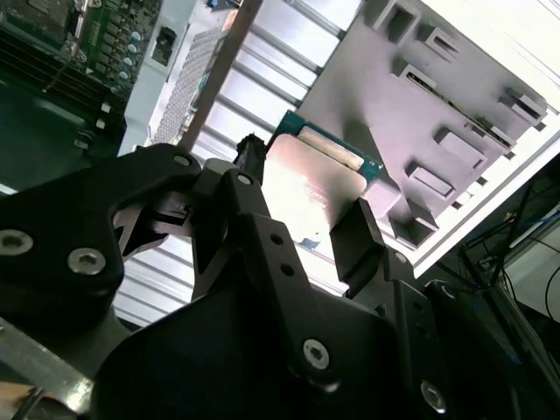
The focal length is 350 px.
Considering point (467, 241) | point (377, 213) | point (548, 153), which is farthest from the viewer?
point (467, 241)

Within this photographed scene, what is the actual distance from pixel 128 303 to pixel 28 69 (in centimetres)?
35.9

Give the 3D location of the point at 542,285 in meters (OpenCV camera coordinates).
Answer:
(1.054, 0.314, 1.372)

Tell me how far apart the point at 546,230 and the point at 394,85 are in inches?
48.60

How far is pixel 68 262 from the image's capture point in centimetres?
6.2

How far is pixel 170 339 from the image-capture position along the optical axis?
0.204 feet

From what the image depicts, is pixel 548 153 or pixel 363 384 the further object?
pixel 548 153

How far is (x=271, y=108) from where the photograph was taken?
378 mm

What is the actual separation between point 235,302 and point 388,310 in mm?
44

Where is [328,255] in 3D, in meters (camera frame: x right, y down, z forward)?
(0.068, 0.066, 0.478)

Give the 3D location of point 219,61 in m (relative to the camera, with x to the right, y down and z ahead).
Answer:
(-0.059, -0.143, 0.339)

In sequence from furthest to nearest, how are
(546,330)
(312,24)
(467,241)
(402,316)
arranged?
1. (546,330)
2. (467,241)
3. (312,24)
4. (402,316)

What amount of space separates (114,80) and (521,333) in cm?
124.4

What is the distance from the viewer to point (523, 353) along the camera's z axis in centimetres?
102.5

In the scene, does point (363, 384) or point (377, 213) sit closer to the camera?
point (363, 384)

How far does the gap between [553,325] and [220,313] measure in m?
1.98

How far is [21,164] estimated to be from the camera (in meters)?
0.29

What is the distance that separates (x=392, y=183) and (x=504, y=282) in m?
1.16

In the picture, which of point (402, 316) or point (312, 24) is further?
point (312, 24)

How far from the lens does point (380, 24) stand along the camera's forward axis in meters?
0.29

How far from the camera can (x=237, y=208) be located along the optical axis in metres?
0.10

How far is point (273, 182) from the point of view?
14.7 centimetres

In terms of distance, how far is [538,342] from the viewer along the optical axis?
1069mm
